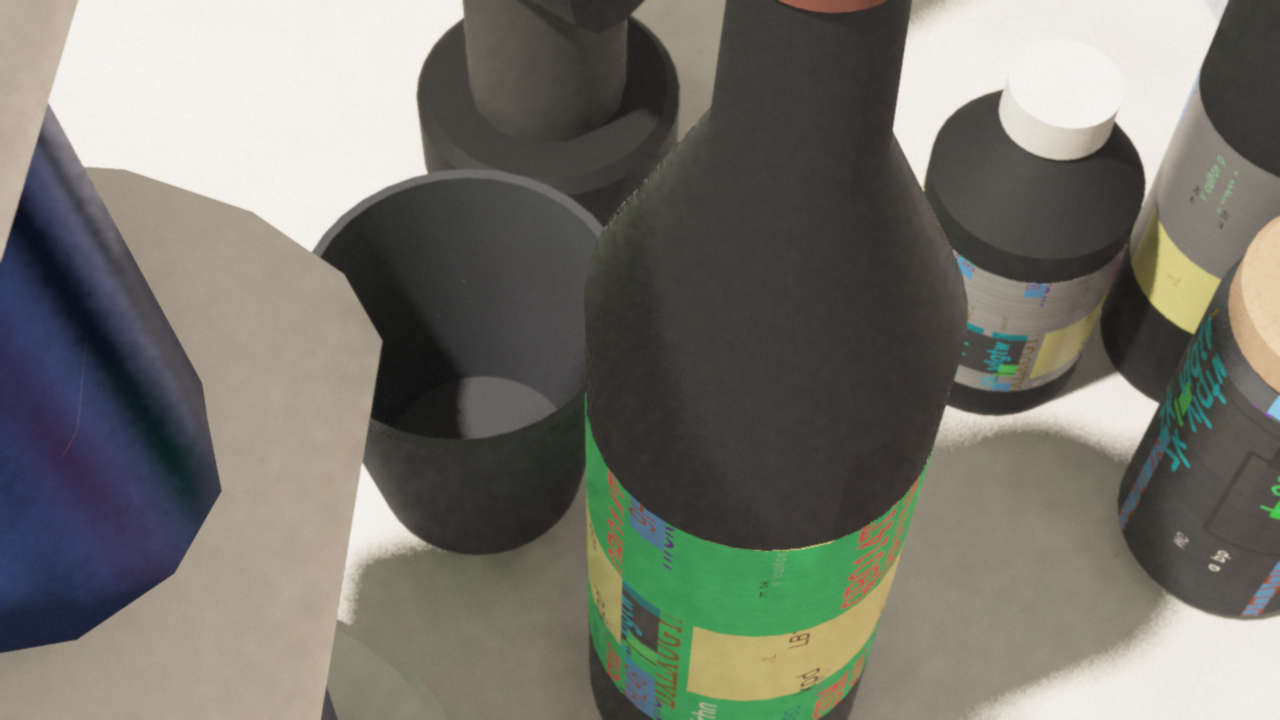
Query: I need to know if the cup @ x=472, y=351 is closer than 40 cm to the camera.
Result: no
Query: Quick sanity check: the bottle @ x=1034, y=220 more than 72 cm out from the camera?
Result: no
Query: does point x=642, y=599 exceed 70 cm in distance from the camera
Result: no
